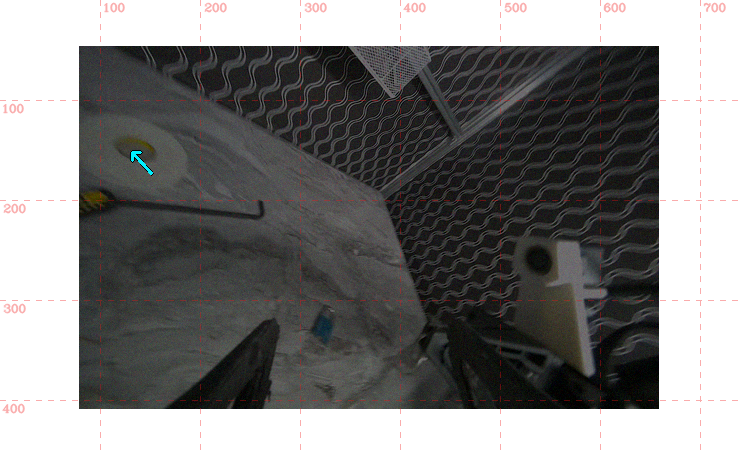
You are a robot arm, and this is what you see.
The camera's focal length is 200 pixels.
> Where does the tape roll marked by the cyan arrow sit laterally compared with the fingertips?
34.1 centimeters left, more or less.
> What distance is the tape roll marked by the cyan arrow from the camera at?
Depth: 30.1 centimeters.
